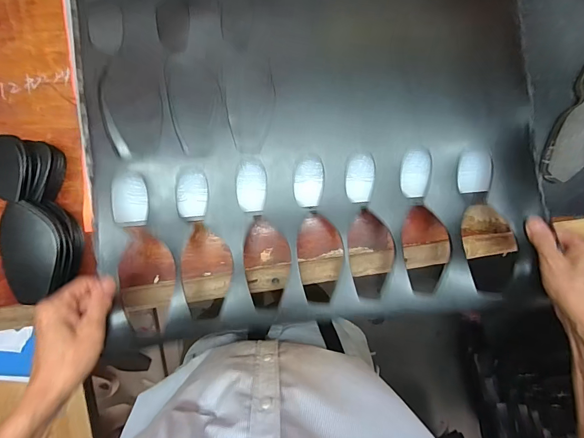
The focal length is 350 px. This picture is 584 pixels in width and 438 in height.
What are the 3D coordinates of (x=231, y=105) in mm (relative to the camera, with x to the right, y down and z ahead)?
(-79, -150, 468)

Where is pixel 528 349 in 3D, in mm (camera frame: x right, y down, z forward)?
(730, 402, 1064)

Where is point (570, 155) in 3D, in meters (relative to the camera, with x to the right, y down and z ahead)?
(0.420, -0.097, 0.520)

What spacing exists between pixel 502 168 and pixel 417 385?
1402 millimetres

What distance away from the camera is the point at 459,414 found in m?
1.527

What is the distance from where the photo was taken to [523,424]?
1.111 metres

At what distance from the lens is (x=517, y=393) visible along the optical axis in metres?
1.111

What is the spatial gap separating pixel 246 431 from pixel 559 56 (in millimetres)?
679

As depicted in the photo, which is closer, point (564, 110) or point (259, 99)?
point (259, 99)

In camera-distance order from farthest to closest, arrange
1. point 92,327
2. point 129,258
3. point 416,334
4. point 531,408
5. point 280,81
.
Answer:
point 416,334
point 531,408
point 129,258
point 280,81
point 92,327

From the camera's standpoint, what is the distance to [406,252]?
52.0 cm

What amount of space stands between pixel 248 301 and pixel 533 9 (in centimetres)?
61.3

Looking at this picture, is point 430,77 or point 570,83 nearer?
point 430,77

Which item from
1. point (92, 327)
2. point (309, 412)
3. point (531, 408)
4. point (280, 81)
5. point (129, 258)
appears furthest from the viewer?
point (531, 408)

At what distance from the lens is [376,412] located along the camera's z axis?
34.2cm

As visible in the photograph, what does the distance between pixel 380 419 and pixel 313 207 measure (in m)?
0.264

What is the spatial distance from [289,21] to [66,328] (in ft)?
1.489

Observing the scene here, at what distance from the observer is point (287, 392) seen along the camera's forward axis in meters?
0.366

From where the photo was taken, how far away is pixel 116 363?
1.228m

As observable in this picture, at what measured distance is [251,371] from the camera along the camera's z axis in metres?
0.404

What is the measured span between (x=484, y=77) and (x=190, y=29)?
396mm

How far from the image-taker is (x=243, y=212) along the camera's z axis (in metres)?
0.481

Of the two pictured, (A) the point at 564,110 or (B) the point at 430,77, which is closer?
(B) the point at 430,77
